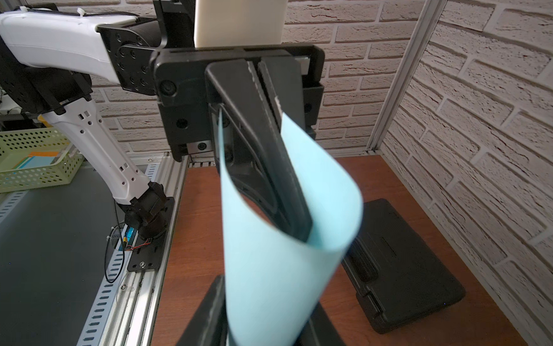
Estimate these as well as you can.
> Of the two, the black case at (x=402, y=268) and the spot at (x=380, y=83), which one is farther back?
the spot at (x=380, y=83)
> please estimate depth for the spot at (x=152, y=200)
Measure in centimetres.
about 47.0 centimetres
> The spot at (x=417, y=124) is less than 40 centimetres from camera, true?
no
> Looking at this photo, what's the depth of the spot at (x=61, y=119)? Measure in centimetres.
about 31.9 centimetres
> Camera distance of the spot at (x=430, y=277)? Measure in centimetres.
about 44.0 centimetres
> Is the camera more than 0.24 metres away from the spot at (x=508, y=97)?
yes
